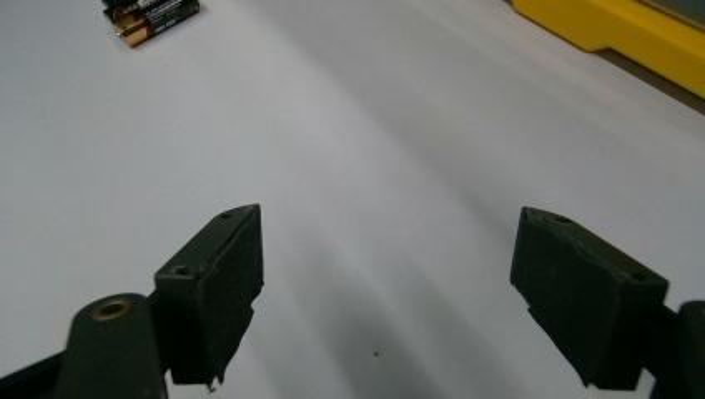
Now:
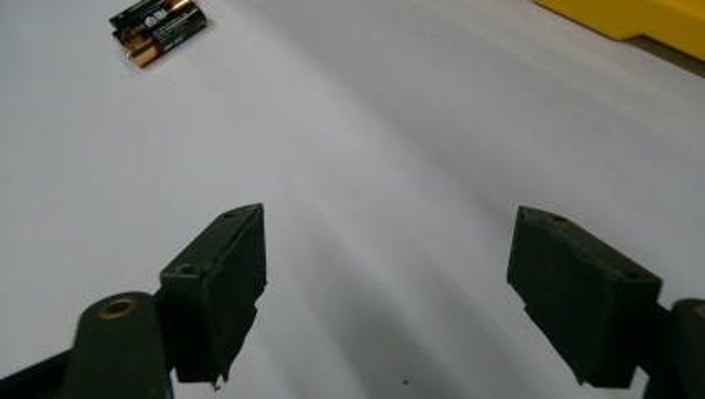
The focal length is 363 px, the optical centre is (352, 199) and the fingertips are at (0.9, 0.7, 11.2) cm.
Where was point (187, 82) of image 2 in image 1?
[177, 65]
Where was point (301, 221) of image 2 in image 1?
[293, 220]
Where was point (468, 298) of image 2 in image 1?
[454, 301]
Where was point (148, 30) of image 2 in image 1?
[141, 11]
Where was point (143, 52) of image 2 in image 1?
[134, 32]
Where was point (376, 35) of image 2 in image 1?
[367, 35]
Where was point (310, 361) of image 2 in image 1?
[297, 360]
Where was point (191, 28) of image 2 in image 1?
[184, 12]
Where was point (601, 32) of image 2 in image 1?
[573, 43]
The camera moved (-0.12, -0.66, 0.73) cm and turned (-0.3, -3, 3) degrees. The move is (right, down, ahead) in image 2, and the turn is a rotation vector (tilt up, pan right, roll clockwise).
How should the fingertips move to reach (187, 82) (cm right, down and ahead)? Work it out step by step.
In image 1: (177, 65)
Lens distortion: small
With the camera's turn undone = (177, 65) rotated by (0.3, 3, -3) degrees = (193, 75)
Shift in y = 75 - 82 = -7 px, too small to triangulate
Estimated depth ~ 20.1 cm
Right of the camera = (x - centre x) * depth / focal length = (187 - 352) * 20.1 / 363 = -9.1 cm
Down from the camera = (y - centre y) * depth / focal length = (82 - 199) * 20.1 / 363 = -6.5 cm
Offset = (right, down, depth) - fingertips = (-9.1, -6.5, 20.1) - (0.9, 0.7, 11.2) = (-10.0, -7.2, 8.9) cm
Between the fingers? no
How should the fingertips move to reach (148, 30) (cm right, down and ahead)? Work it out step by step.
In image 1: (141, 11)
Lens distortion: small
With the camera's turn undone = (141, 11) rotated by (0.3, 3, -3) degrees = (156, 25)
Shift in x = 156 - 148 = 8 px, too small to triangulate
Estimated depth ~ 20.9 cm
Right of the camera = (x - centre x) * depth / focal length = (148 - 352) * 20.9 / 363 = -11.7 cm
Down from the camera = (y - centre y) * depth / focal length = (30 - 199) * 20.9 / 363 = -9.7 cm
Offset = (right, down, depth) - fingertips = (-11.7, -9.7, 20.9) - (0.9, 0.7, 11.2) = (-12.6, -10.4, 9.7) cm
Between the fingers? no
